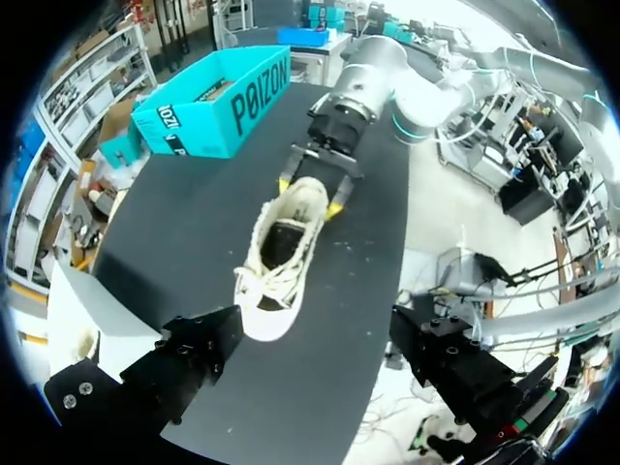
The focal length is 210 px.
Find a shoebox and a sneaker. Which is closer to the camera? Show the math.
Shoebox: pixel (207, 108), depth ≈ 27.2 cm
Sneaker: pixel (269, 286), depth ≈ 23.8 cm
Depths: 23.8 < 27.2
Closer: sneaker
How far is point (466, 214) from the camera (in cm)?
131.3
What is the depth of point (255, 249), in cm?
25.0
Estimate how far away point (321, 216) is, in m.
0.313
